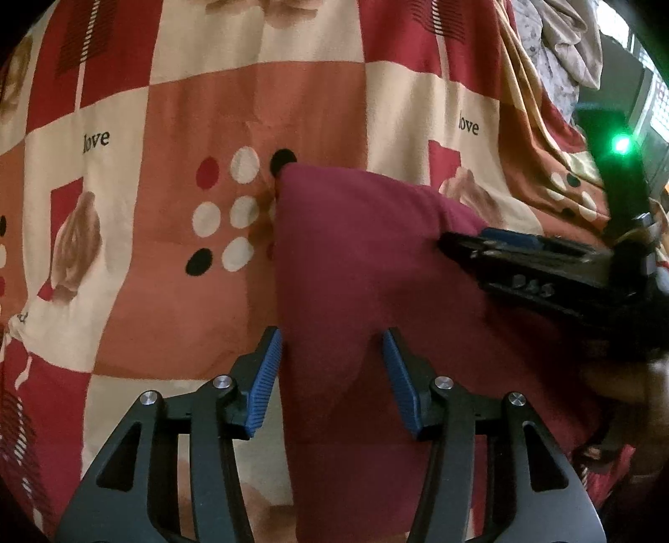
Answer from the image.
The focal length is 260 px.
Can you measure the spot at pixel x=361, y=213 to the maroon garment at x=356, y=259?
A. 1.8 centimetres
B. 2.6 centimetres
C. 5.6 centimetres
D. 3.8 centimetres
D.
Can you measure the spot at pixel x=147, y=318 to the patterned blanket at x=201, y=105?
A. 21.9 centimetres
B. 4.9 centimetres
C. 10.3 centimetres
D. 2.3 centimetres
A.
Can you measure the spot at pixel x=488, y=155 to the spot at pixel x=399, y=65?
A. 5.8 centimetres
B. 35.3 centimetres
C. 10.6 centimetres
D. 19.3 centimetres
D.
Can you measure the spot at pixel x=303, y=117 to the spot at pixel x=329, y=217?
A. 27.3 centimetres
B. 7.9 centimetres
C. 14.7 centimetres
C.
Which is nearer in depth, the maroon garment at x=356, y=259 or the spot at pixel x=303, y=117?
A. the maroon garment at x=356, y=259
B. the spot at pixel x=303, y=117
A.
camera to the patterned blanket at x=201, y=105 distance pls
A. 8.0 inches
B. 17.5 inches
A.
